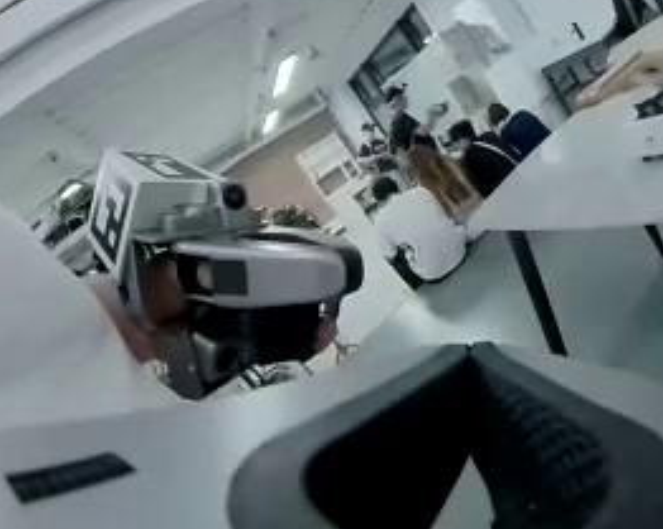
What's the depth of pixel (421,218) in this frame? 93.1 inches
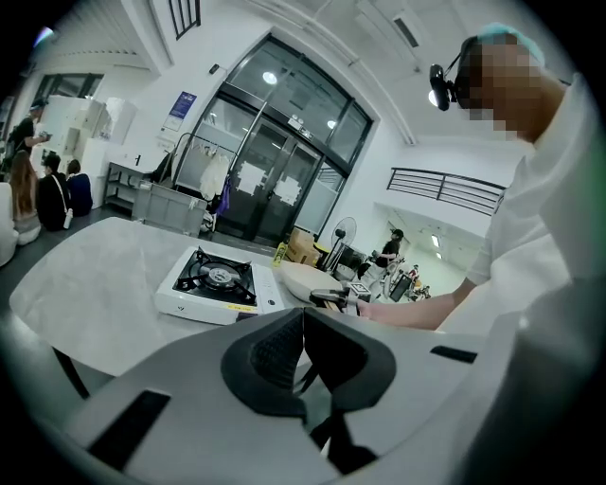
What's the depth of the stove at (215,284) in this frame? 13.1 inches
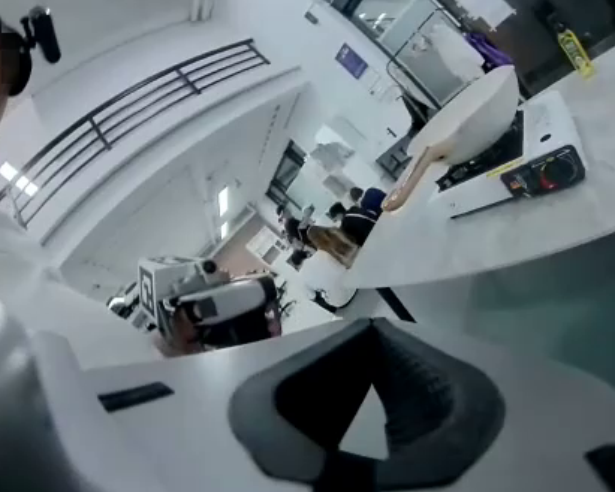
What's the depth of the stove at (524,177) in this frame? 9.5 inches
